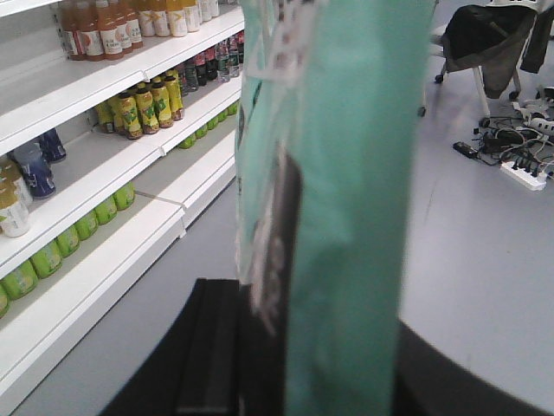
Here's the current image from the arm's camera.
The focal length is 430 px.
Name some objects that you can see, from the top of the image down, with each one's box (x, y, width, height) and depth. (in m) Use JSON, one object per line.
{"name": "orange juice bottle", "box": [96, 0, 28, 60], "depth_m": 1.430}
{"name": "orange juice bottle", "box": [108, 0, 24, 54], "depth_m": 1.489}
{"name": "orange juice bottle", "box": [119, 0, 25, 49], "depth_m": 1.528}
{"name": "orange juice bottle", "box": [75, 1, 30, 60], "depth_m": 1.436}
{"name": "white shelf", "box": [0, 6, 244, 148], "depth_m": 1.182}
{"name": "white shelf", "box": [138, 76, 104, 78], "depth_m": 1.877}
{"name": "white shelf", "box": [134, 117, 102, 110], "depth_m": 1.842}
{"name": "green can", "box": [196, 124, 12, 16], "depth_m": 2.100}
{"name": "white shelf", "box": [0, 133, 161, 143], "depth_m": 1.462}
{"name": "white power strip", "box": [500, 161, 47, 30], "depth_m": 1.995}
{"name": "green can", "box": [113, 182, 22, 29], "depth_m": 1.613}
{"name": "white shelf", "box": [0, 195, 183, 219], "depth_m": 1.217}
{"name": "green can", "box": [94, 196, 23, 29], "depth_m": 1.564}
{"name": "green can", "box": [74, 211, 25, 30], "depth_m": 1.499}
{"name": "green can", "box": [56, 225, 24, 32], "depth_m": 1.431}
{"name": "green can", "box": [30, 241, 32, 37], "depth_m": 1.350}
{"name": "green can", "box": [0, 260, 38, 40], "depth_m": 1.288}

